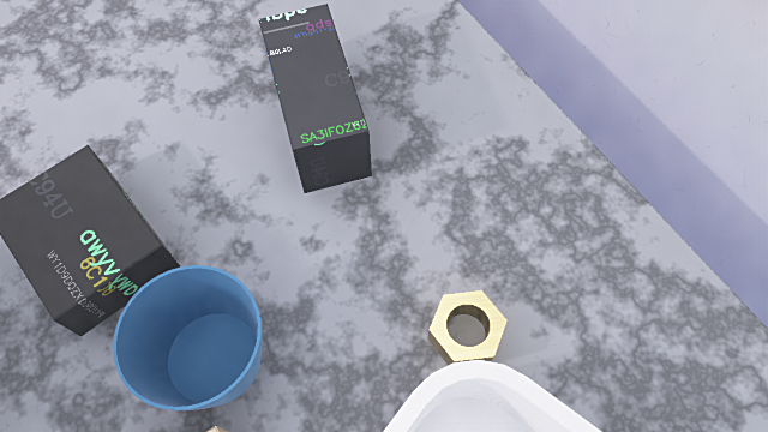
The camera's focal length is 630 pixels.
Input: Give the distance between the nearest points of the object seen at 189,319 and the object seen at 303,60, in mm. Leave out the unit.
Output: 67
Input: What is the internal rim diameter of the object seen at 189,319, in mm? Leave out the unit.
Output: 59
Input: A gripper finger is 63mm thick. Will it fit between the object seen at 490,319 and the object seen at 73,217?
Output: Yes
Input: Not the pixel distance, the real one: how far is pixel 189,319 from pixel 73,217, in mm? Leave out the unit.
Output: 75
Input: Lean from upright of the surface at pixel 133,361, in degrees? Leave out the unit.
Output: 10
